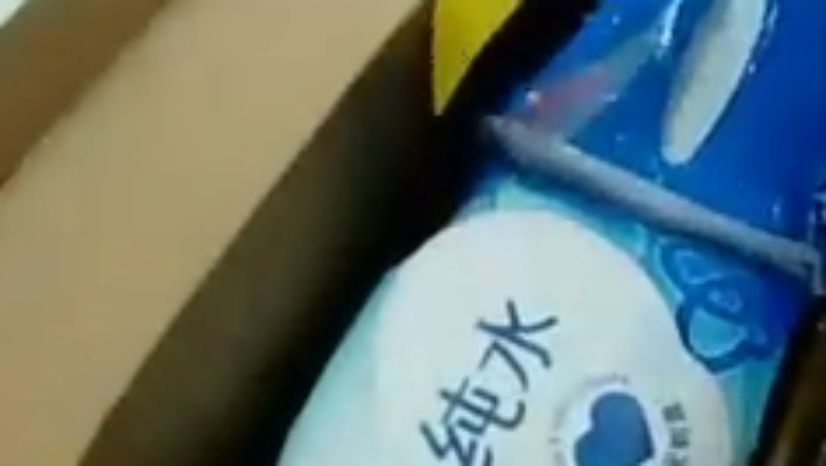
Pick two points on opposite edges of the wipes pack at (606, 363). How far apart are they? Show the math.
Physical size ≈ 7.6 cm
Endpoints: (421, 252), (754, 452)
Size in pixels = √((754 − 421)² + (452 − 252)²) = 388 px
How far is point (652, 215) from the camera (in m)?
0.162
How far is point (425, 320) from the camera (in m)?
0.140
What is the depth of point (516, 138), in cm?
17.3
